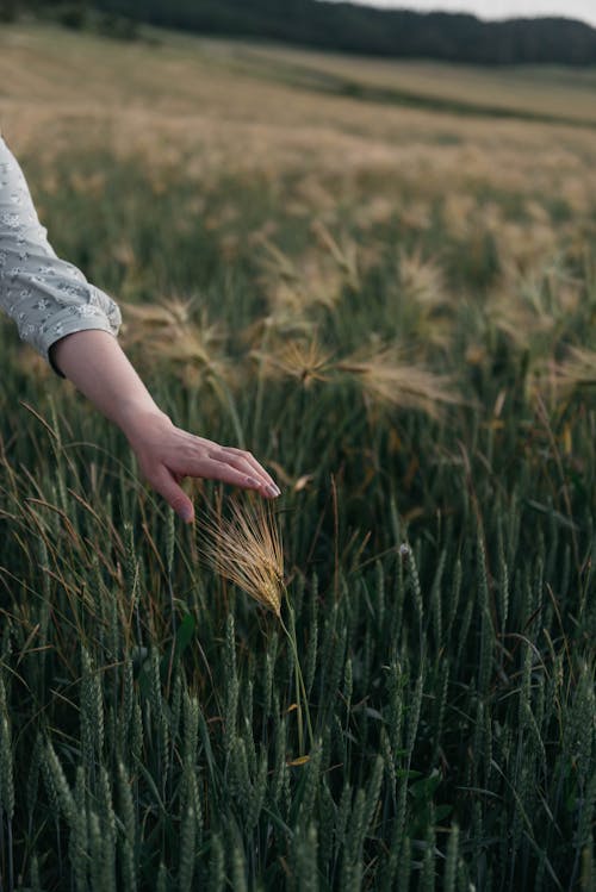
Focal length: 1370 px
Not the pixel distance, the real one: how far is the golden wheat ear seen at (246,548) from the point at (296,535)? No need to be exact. 52 cm.
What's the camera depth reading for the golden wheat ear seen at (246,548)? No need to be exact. 144 cm.
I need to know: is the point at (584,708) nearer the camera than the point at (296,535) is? Yes.
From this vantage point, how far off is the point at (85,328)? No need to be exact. 151 cm.
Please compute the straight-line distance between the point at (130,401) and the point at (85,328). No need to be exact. 12 cm.
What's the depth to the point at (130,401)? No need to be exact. 144 cm.
